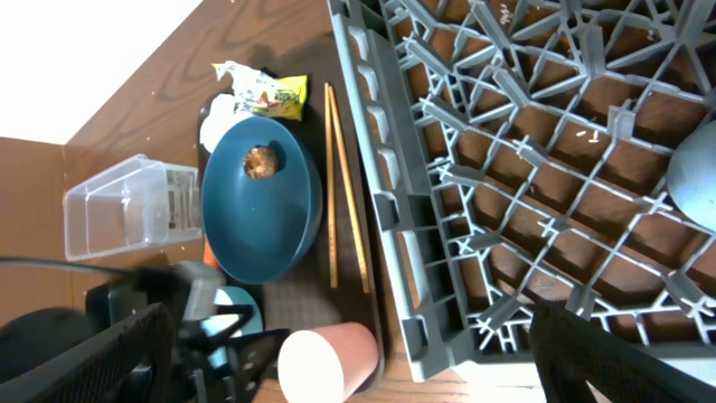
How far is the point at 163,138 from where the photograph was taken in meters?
0.66

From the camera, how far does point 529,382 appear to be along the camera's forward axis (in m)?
0.07

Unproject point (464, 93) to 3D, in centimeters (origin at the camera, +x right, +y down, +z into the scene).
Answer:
(9.9, -9.5, 32.4)

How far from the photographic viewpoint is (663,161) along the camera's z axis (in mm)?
252

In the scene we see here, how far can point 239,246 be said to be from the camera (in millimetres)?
492

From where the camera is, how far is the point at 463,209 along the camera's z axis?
32.7 cm

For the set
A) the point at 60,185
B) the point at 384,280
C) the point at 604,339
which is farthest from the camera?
the point at 60,185

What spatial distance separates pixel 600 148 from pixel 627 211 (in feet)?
0.17

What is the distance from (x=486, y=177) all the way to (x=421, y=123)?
0.266ft

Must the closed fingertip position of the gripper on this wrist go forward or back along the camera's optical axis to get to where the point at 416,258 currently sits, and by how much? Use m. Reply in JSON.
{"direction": "forward", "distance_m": 0.190}

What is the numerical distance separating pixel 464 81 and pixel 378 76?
78mm

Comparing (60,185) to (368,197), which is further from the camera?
(60,185)

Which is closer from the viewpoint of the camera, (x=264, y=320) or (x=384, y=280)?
(x=384, y=280)

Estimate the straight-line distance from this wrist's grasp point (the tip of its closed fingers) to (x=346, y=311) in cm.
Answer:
32.6

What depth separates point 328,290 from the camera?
0.42 metres

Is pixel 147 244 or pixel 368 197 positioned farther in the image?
pixel 147 244

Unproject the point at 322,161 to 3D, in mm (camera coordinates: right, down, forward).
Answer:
(-38, -45, 434)

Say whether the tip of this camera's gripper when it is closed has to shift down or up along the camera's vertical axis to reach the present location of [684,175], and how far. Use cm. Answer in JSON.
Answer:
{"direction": "up", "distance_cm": 4.9}

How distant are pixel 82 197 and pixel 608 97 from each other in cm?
82.5

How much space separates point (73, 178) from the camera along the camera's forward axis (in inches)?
36.16

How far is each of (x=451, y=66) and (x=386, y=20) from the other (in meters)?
0.09

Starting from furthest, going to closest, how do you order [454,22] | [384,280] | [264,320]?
[264,320]
[384,280]
[454,22]

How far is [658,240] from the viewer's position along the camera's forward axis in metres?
0.25

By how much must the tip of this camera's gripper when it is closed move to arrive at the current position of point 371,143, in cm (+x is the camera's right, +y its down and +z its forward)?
(1.4, -7.8, 18.9)

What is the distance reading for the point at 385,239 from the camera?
272 millimetres

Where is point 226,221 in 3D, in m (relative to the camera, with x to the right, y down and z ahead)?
(-0.177, 0.030, 0.502)

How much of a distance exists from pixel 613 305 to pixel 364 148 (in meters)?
0.21
